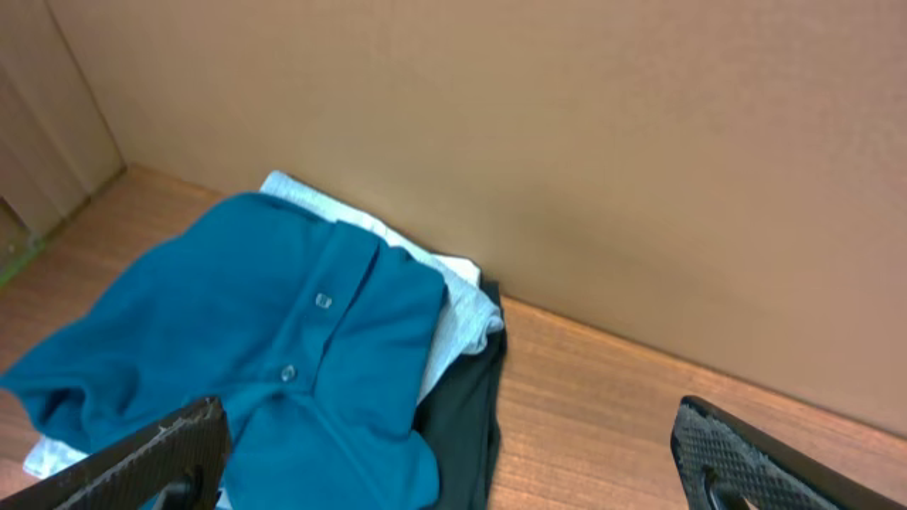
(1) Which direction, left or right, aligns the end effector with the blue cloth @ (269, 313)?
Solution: left
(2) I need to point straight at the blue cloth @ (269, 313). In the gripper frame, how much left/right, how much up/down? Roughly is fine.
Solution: 5 inches to the left / 4 inches down
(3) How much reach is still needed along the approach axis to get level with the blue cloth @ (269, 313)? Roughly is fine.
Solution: ~8 inches
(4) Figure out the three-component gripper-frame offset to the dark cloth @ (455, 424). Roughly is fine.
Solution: 0 inches to the right / 8 inches down / 8 inches forward
